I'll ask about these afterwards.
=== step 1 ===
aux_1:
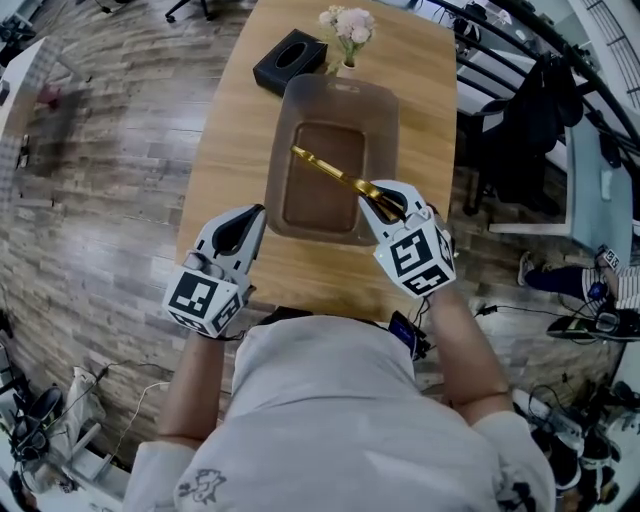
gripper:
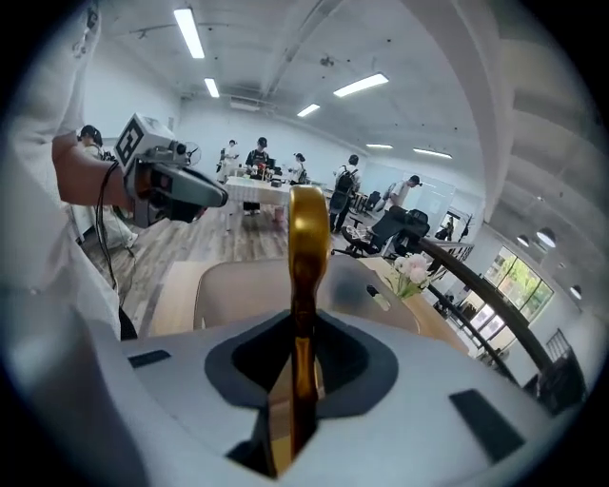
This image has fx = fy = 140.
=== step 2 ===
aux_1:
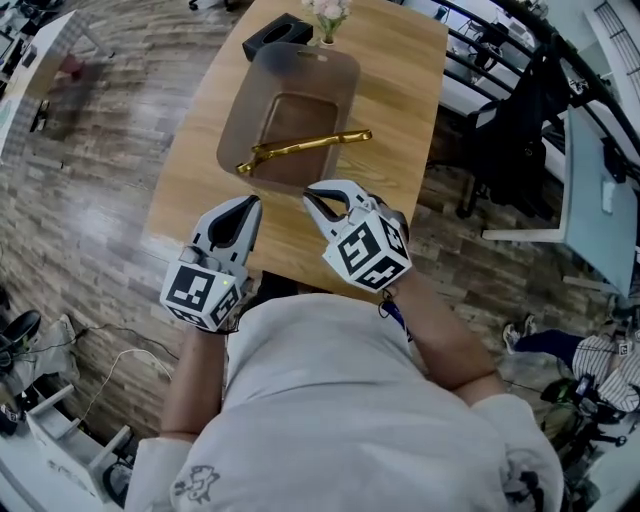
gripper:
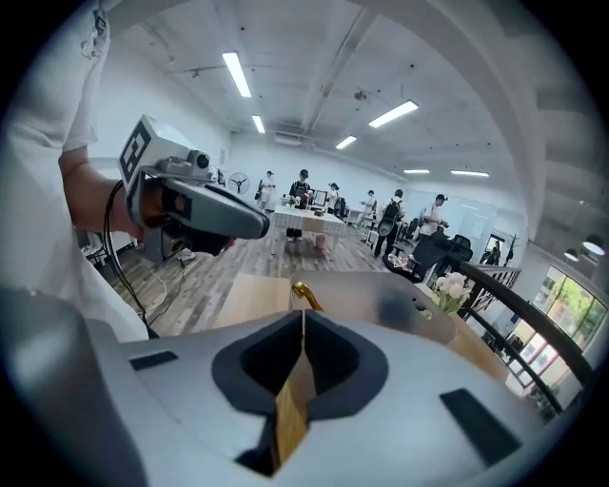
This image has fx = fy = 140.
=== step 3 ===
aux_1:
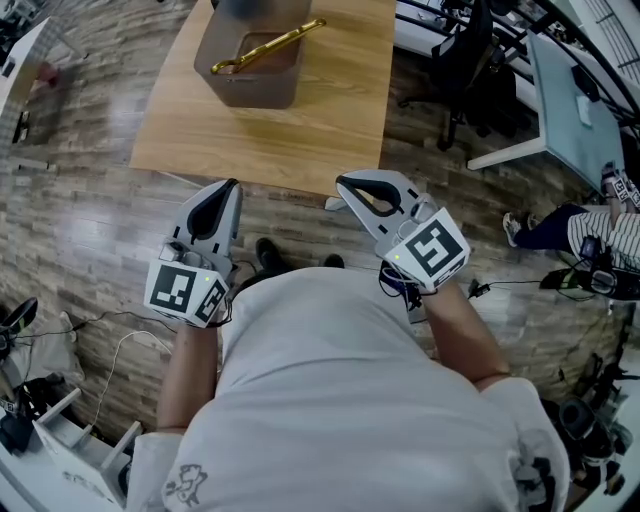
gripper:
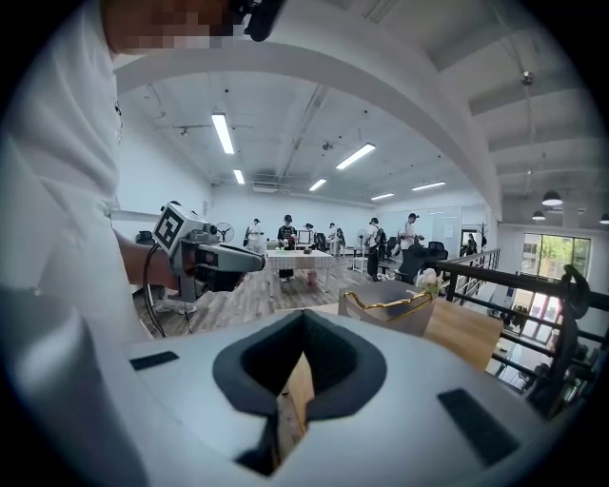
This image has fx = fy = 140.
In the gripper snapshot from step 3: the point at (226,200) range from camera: 5.27 m.
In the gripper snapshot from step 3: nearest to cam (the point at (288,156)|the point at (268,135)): The point at (268,135).
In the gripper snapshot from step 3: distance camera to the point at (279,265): 2.41 m.
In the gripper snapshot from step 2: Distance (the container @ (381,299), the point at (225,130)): 6.14 m.
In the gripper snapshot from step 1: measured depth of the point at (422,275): 0.34 m.
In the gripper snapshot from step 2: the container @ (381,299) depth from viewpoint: 0.37 m.
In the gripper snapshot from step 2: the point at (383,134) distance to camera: 3.55 m.
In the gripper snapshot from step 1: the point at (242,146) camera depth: 4.11 m.
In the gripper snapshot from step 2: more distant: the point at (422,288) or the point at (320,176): The point at (320,176).
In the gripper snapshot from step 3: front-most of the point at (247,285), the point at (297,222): The point at (247,285).
